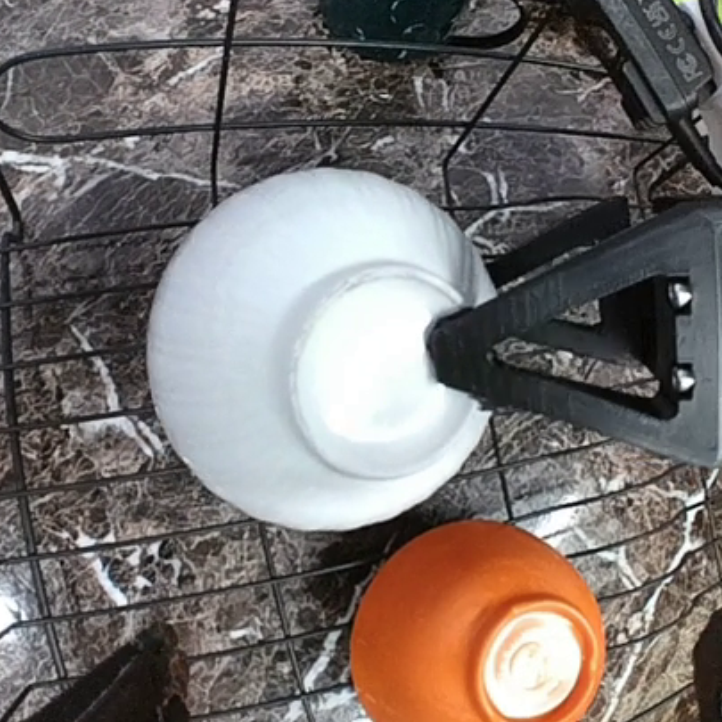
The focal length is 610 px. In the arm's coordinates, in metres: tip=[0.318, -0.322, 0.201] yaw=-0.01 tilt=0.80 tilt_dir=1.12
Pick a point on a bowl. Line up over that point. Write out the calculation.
Bowl: pixel (298, 396)
Where the gripper would land: (274, 567)
Error right in the picture ≈ -0.016 m (measured in the arm's xy plane; from this camera angle, the point appears right of the landing spot)
Error up in the picture ≈ 0.053 m
Picture right, in the arm's axes = (cos(yaw), sin(yaw)) = (cos(-0.01), sin(-0.01)) = (1.000, -0.010)
Picture up, in the arm's axes = (-sin(yaw), cos(yaw)) = (0.010, 1.000)
Move = error right * picture right + error up * picture up = -0.016 * (1.000, -0.010) + 0.053 * (0.010, 1.000) = (-0.015, 0.053) m
Goal = tip + move = (0.318, -0.322) + (-0.015, 0.053) = (0.303, -0.269) m
Length of the move = sqrt((-0.015)^2 + 0.053^2) = 0.055 m
Lined up already (within 0.02 m)? 0.055 >= 0.02, so no
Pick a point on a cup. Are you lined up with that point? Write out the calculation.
Cup: pixel (382, 11)
Where the gripper would land: (274, 567)
Error right in the picture ≈ 0.030 m
Error up in the picture ≈ 0.282 m
Picture right, in the arm's axes = (cos(yaw), sin(yaw)) = (cos(-0.01), sin(-0.01)) = (1.000, -0.010)
Picture up, in the arm's axes = (-sin(yaw), cos(yaw)) = (0.010, 1.000)
Move = error right * picture right + error up * picture up = 0.030 * (1.000, -0.010) + 0.282 * (0.010, 1.000) = (0.033, 0.282) m
Goal = tip + move = (0.318, -0.322) + (0.033, 0.282) = (0.351, -0.040) m
Length of the move = sqrt(0.033^2 + 0.282^2) = 0.284 m
Lined up (within 0.02 m)? 0.284 >= 0.02, so no
